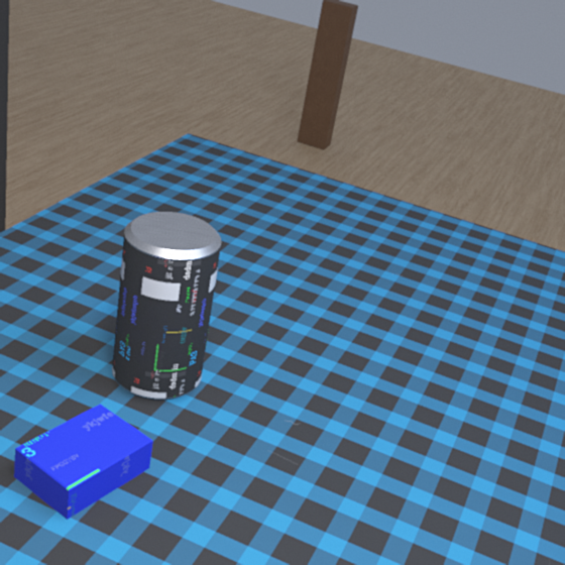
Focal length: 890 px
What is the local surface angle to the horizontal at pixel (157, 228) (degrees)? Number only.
0
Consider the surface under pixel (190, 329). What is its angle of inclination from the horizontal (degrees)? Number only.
90
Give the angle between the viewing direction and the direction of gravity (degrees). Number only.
61
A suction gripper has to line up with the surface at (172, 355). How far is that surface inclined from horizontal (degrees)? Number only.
90
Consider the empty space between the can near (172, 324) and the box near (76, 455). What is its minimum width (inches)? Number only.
1.8
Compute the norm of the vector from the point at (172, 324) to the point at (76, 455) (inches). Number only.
4.4
